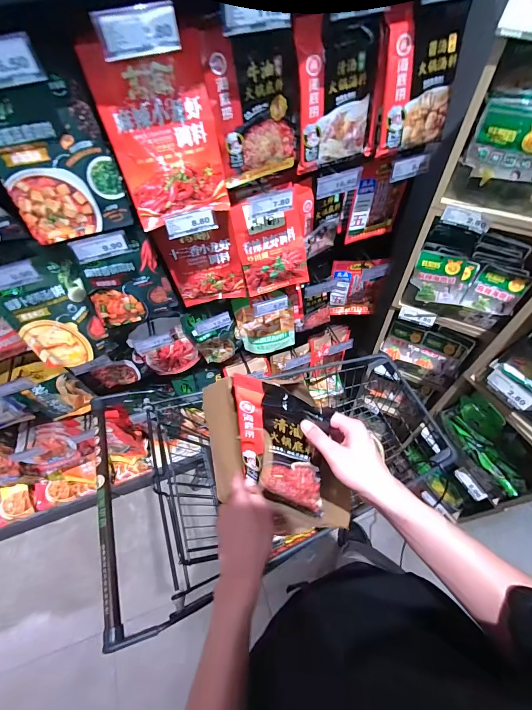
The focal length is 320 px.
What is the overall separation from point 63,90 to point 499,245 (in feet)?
3.076

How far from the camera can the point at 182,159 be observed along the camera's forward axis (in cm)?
56.7

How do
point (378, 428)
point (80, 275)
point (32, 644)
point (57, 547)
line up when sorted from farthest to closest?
point (57, 547), point (32, 644), point (378, 428), point (80, 275)

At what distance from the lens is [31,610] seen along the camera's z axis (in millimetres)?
1417

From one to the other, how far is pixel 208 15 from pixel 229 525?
2.645ft

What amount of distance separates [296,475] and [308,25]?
27.56 inches

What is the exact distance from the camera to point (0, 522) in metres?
1.351

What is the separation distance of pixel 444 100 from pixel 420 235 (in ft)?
0.791

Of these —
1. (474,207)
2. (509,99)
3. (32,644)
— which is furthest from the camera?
(32,644)

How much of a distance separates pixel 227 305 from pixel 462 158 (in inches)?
26.39

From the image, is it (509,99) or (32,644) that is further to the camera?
(32,644)

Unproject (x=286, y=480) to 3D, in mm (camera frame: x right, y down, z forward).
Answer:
(33, 200, 512)

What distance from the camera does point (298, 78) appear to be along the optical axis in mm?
553

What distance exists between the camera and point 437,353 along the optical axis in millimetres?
1037

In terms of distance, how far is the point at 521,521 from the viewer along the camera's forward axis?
4.439 feet

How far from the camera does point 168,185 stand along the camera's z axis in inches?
23.08

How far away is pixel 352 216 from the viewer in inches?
33.53

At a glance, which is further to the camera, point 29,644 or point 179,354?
point 29,644

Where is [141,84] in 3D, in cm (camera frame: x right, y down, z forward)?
(-19.1, -41.7, 49.6)

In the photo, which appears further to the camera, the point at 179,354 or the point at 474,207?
the point at 179,354

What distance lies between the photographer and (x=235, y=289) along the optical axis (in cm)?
87.8

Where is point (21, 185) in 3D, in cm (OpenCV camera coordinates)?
(-39.2, -27.2, 51.8)

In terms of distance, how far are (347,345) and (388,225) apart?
464 millimetres
